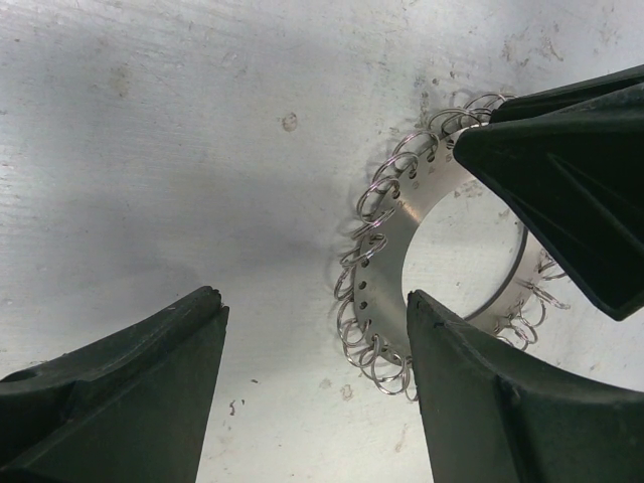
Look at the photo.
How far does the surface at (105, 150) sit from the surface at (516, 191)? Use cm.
13.9
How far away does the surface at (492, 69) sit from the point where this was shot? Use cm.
19.6
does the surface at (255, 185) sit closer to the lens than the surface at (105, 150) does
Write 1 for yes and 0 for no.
0
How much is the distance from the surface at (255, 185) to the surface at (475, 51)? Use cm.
11.3
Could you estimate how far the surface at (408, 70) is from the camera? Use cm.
17.7
